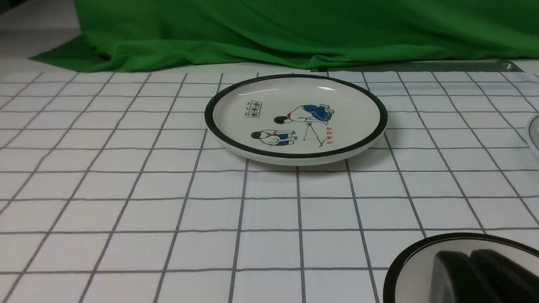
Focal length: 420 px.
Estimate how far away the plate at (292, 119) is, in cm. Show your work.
Physical size ≈ 18.1 cm
Opposite edges: (205, 120), (387, 120)
Size in the image = 387 - 205 = 182 px
Depth = focal length · physical size / size in the image = 420 · 18.1 / 182 = 41.8 cm
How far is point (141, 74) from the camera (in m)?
0.564
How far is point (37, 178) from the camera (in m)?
0.376
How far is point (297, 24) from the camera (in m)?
0.590
